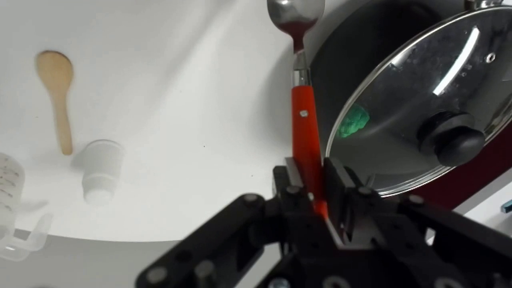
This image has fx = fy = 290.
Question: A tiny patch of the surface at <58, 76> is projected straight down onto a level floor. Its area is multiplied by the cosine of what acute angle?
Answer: 0°

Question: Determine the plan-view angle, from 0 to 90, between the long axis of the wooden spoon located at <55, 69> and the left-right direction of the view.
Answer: 78°

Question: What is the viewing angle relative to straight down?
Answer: 44°

